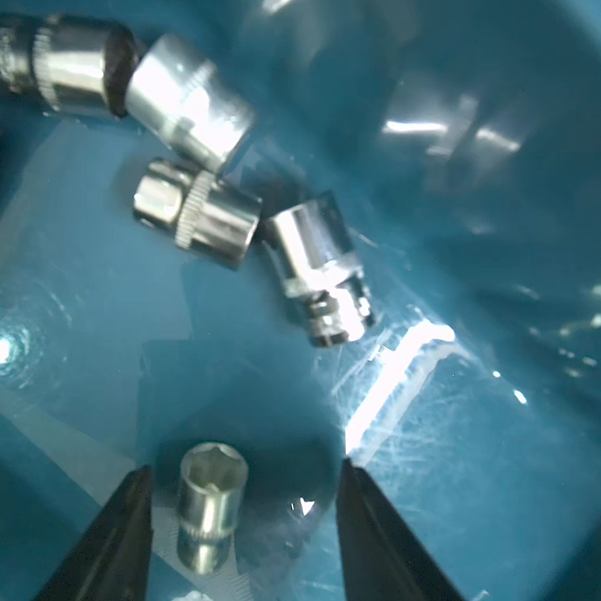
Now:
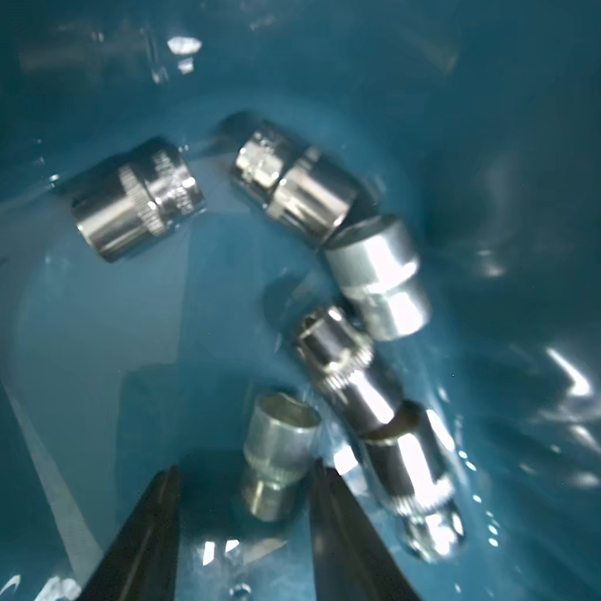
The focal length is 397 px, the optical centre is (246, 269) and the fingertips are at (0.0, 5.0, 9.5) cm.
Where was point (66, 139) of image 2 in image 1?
out of view
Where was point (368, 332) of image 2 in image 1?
[206, 169]
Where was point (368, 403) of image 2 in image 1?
[229, 225]
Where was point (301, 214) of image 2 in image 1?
[71, 85]
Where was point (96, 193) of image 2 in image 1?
out of view
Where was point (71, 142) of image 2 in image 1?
out of view
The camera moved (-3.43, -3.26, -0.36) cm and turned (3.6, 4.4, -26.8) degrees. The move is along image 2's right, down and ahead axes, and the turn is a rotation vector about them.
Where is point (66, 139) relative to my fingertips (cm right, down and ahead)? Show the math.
In image 1: out of view, so can't triangulate
Depth by eye ≈ 8.0 cm
Right of the camera ≈ -3.6 cm
Down from the camera ≈ -2.4 cm
From the fingertips = (right, down, depth) - fingertips = (-3.6, -2.4, 8.0) - (0.0, 5.0, 9.5) = (-3.6, -7.4, -1.5) cm
If I closed now, would that point be between the fingertips? no
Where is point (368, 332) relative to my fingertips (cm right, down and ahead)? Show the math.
In image 1: (206, 169)
Lens distortion: small
Without the rotation = (206, 169) rotated by (-3.6, -4.4, 26.8) degrees = (220, 180)
Parallax in y = 180 - 332 = -152 px
Pixels from centre = 180 - 269 = -89 px
Depth = (focal length · move down - pixels from centre · move ahead) / parallax = (397 · (-3.26) - (-89) · (-0.36)) / (-152) = (-1294.22 - 32.04) / (-152) = -1326.26 / (-152) = 8.7 cm
Right of the camera = (x - centre x) · depth / focal length = (368 - 246) · 8.7 / 397 = 2.7 cm
Down from the camera = (y - centre y) · depth / focal length = (332 - 269) · 8.7 / 397 = 1.4 cm
From the fingertips = (right, down, depth) - fingertips = (2.7, 1.4, 8.7) - (0.0, 5.0, 9.5) = (2.7, -3.6, -0.8) cm
If I closed now, would that point be between the fingertips? no
